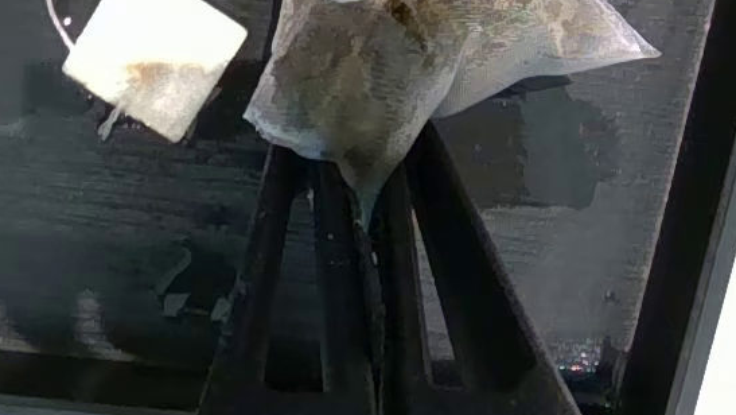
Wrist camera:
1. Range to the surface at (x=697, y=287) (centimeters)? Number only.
14.7
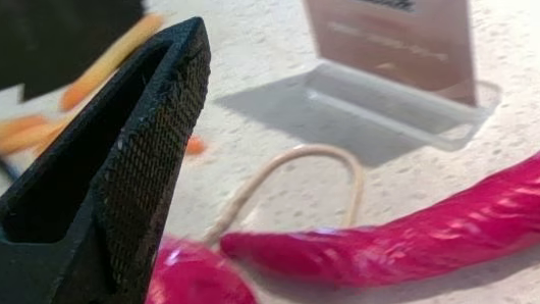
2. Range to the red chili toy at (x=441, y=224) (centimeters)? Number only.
24.3
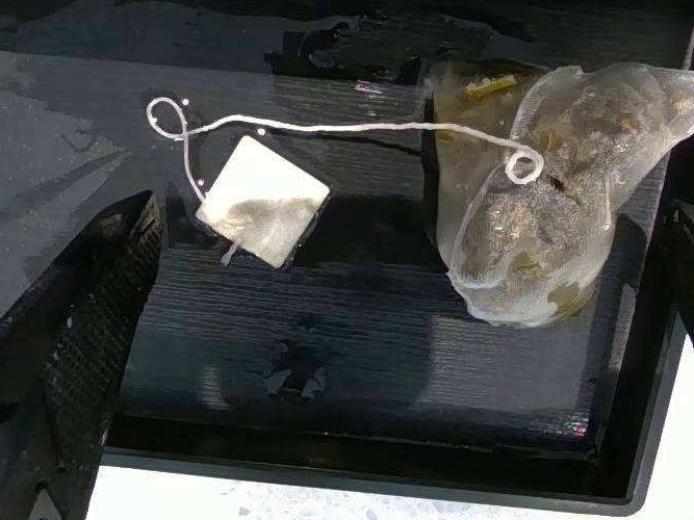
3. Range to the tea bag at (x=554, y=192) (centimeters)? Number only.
11.8
